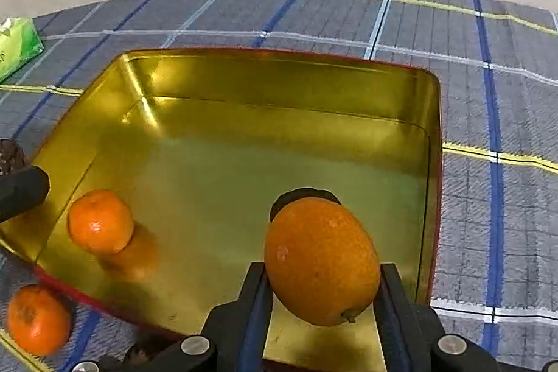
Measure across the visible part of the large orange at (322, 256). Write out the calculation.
Physical size ≈ 3.3 cm
Edges: (265, 268), (374, 246)
Size in pixels = √((374 − 265)² + (268 − 246)²) = 111 px
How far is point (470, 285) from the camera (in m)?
0.18
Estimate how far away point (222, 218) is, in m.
0.21
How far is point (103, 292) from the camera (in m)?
0.18
